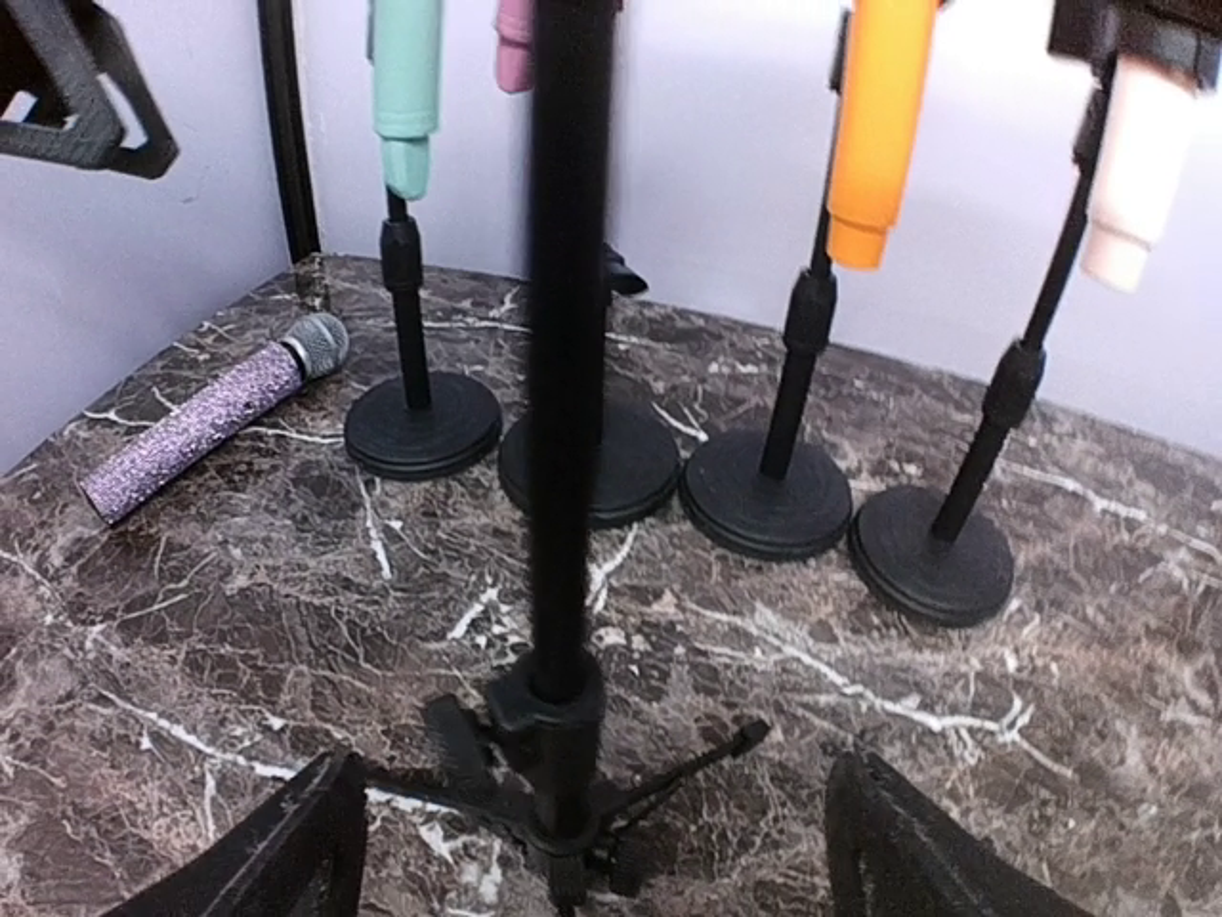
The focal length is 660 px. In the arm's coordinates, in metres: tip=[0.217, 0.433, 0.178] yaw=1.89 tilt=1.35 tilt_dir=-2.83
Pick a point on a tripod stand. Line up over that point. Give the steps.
Tripod stand: pixel (569, 381)
Going straight down, the gripper lands: below the image
Error right in the image ≈ -0.006 m
Error up in the image ≈ 0.021 m
Image right, in the arm's axes = (cos(yaw), sin(yaw)) = (cos(1.89), sin(1.89)) = (-0.314, 0.949)
Image up, in the arm's axes = (-sin(yaw), cos(yaw)) = (-0.949, -0.314)
Move = error right × image right + error up × image up = -0.006 × (-0.314, 0.949) + 0.021 × (-0.949, -0.314) = (-0.018, -0.012) m
New position = tip + move = (0.217, 0.433) + (-0.018, -0.012) = (0.199, 0.421) m
Length of the move = √((-0.018)² + (-0.012)²) = 0.022 m
Lined up to begin with (within 0.02 m)? 0.022 ≥ 0.02, so no
